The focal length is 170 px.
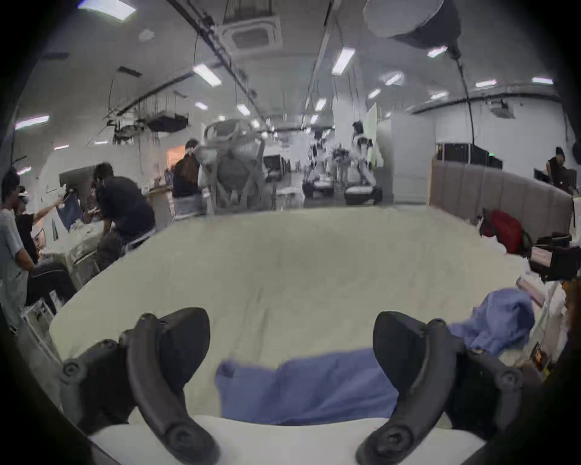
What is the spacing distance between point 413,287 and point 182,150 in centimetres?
740.7

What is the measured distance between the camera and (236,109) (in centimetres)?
572.6

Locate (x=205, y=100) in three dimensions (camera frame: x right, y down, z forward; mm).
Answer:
(-3407, -5274, 4998)

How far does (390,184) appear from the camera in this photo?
2902mm

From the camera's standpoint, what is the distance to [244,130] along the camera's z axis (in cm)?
100.5

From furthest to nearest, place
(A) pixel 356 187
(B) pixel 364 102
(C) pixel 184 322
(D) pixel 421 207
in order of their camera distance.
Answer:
(B) pixel 364 102
(A) pixel 356 187
(D) pixel 421 207
(C) pixel 184 322

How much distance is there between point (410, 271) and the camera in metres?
0.415

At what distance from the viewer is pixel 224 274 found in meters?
0.484

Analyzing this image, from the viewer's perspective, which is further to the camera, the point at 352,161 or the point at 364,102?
the point at 364,102

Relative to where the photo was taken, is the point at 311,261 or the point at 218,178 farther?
the point at 218,178

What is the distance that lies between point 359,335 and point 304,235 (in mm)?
490

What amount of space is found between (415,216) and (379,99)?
23.379 feet

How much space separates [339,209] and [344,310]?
2.710ft

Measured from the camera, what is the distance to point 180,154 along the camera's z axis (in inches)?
209.00

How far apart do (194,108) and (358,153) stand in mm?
6826

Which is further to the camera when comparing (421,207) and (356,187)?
(356,187)

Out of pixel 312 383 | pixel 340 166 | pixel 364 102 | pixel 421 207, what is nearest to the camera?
pixel 312 383

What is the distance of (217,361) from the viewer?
228mm

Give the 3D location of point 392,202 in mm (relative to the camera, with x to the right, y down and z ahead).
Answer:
(1942, -579, 2928)

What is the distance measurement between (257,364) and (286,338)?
73 mm

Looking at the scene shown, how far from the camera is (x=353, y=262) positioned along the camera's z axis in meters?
0.500

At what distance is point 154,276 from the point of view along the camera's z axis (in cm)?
46.8

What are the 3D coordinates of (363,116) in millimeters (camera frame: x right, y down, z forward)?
(2447, -3922, 4606)
